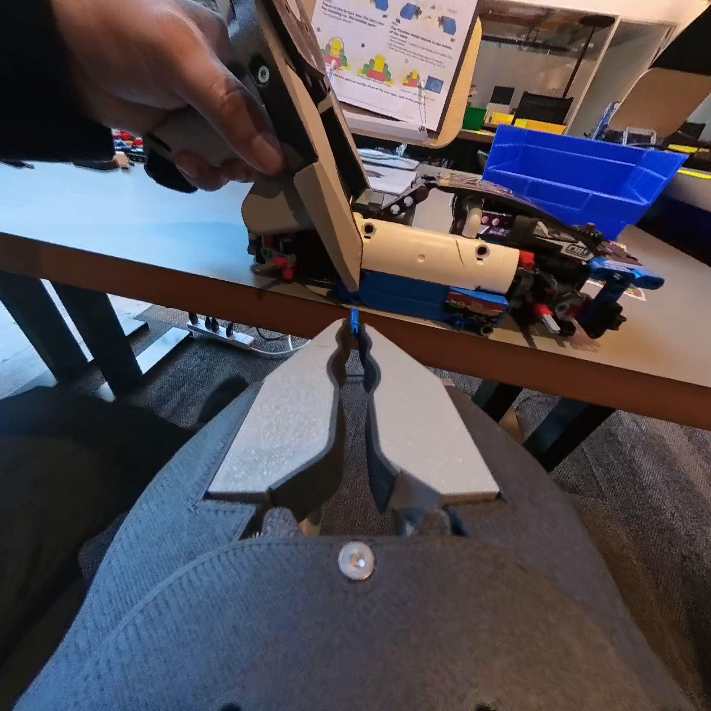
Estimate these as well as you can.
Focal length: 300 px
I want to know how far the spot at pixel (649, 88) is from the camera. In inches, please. roughly 53.2 in
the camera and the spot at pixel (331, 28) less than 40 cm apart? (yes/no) no
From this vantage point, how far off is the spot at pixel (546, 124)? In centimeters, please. roughly 160.7 cm
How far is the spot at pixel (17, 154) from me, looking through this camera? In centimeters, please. roughly 15.9 cm
